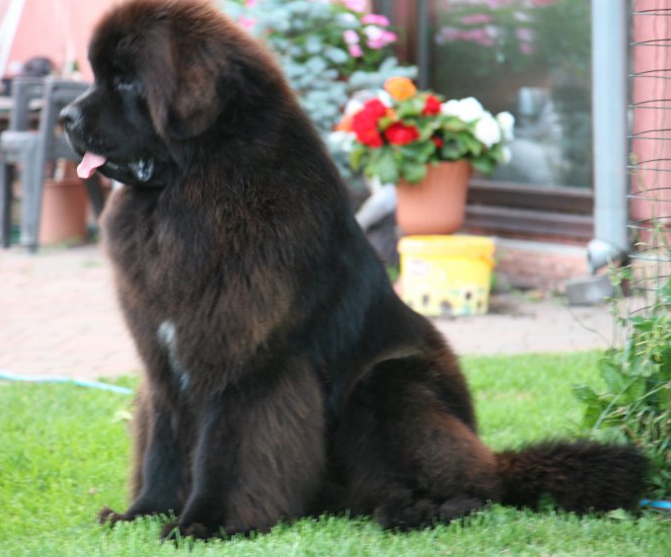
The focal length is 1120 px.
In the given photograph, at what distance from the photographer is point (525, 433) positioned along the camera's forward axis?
424 centimetres

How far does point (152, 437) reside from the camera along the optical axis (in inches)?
127

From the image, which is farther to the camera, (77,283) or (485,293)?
(77,283)

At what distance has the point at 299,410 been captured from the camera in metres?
3.06

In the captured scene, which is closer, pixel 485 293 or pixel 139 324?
pixel 139 324

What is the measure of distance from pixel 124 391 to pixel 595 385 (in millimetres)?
2057

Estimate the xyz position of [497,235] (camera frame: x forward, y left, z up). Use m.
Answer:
(7.96, -1.15, 0.30)

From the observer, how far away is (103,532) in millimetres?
3147

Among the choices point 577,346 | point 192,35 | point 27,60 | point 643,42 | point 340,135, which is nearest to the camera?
point 192,35

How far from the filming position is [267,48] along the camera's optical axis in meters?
3.18

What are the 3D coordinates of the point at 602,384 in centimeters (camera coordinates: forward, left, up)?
(464, -110, -44)

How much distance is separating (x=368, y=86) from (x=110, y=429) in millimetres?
4298

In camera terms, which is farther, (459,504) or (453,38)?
(453,38)

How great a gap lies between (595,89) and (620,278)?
3.49 meters

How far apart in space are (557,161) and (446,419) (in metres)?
4.81

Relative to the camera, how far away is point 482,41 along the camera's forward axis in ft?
26.5

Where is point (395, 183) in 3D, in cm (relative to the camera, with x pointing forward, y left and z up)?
(691, -37, 59)

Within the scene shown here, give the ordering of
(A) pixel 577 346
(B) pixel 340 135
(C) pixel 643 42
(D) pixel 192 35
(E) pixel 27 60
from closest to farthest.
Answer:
(D) pixel 192 35 < (C) pixel 643 42 < (A) pixel 577 346 < (B) pixel 340 135 < (E) pixel 27 60

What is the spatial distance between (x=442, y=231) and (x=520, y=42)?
1.66m

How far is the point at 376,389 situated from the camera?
125 inches

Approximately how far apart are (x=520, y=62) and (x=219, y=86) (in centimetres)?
523

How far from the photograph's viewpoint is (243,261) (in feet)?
9.79

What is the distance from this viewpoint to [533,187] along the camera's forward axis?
7.79 meters
